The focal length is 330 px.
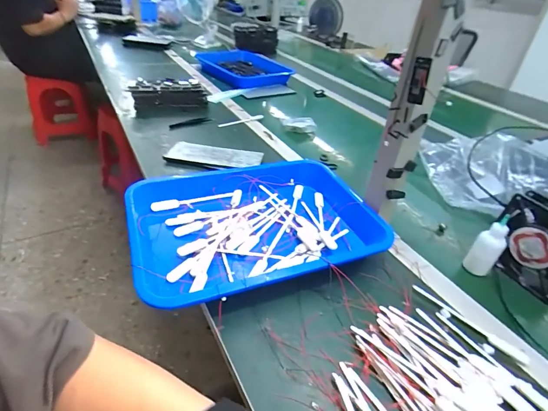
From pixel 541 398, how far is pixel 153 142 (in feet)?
2.526

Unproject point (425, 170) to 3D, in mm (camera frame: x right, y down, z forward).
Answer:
(350, -80, 755)

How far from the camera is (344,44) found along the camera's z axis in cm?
183.6

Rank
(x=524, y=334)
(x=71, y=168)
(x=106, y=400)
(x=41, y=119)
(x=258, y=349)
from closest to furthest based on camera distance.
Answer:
1. (x=106, y=400)
2. (x=258, y=349)
3. (x=524, y=334)
4. (x=71, y=168)
5. (x=41, y=119)

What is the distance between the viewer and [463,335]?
405 millimetres

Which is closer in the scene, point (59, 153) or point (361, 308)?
point (361, 308)

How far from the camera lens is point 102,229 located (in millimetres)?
1471

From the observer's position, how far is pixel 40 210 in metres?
1.575

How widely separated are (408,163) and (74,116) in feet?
7.882

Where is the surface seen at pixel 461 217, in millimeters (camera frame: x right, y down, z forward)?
(354, 22, 617)

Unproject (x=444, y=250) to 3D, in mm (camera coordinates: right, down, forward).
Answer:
(294, 77, 563)

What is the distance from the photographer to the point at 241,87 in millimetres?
1102

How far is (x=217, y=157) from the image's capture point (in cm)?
68.7

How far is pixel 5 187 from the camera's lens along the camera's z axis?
1671 millimetres

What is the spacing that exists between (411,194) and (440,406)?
425mm

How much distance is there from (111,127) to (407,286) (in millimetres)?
1456

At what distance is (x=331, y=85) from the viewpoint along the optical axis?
1.223 m

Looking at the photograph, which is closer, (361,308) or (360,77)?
(361,308)

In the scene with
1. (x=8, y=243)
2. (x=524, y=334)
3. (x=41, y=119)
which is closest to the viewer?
(x=524, y=334)

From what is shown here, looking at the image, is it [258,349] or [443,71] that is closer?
[258,349]

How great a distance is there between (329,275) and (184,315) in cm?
94.1

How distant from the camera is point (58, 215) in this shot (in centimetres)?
156.1

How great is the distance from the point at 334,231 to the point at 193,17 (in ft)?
4.564
